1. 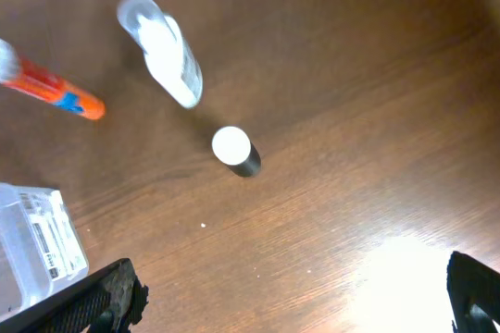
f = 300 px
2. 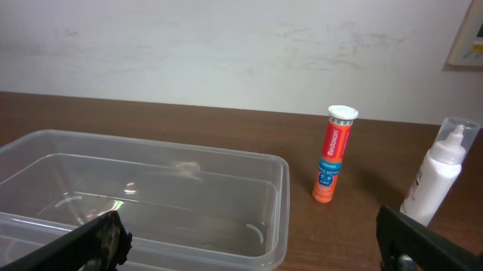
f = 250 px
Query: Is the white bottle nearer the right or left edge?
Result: right
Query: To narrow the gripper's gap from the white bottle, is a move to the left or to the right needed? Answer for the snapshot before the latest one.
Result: left
